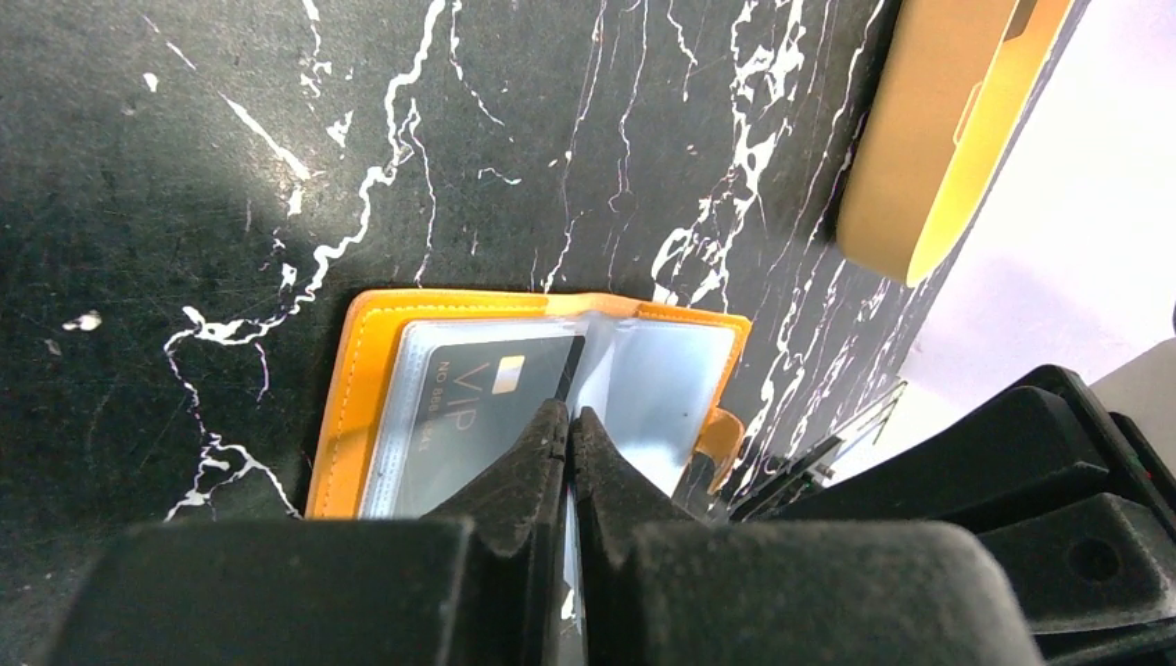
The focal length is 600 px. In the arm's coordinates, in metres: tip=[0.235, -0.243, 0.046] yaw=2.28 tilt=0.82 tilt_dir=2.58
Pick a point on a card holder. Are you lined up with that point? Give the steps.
Card holder: pixel (455, 360)
Spot straight below the gripper: (507, 367)
Error right in the image ≈ -0.015 m
Error up in the image ≈ 0.010 m
Image right, in the arm's axes = (cos(yaw), sin(yaw)) = (cos(2.28), sin(2.28)) = (-0.651, 0.759)
Image up, in the arm's axes = (-sin(yaw), cos(yaw)) = (-0.759, -0.651)
Move = error right × image right + error up × image up = -0.015 × (-0.651, 0.759) + 0.010 × (-0.759, -0.651) = (0.002, -0.018) m
New position = tip + move = (0.235, -0.243) + (0.002, -0.018) = (0.237, -0.261) m
Distance to move = √(0.002² + (-0.018)²) = 0.018 m
Lined up (within 0.02 m)? 0.018 < 0.02, so yes
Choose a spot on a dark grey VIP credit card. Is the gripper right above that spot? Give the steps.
Dark grey VIP credit card: pixel (491, 380)
Spot straight below the gripper: (507, 367)
Error right in the image ≈ -0.006 m
Error up in the image ≈ -0.002 m
Image right, in the arm's axes = (cos(yaw), sin(yaw)) = (cos(2.28), sin(2.28)) = (-0.651, 0.759)
Image up, in the arm's axes = (-sin(yaw), cos(yaw)) = (-0.759, -0.651)
Move = error right × image right + error up × image up = -0.006 × (-0.651, 0.759) + (-0.002) × (-0.759, -0.651) = (0.005, -0.003) m
New position = tip + move = (0.235, -0.243) + (0.005, -0.003) = (0.240, -0.246) m
Distance to move = √(0.005² + (-0.003)²) = 0.006 m
Lined up (within 0.02 m)? 0.006 < 0.02, so yes
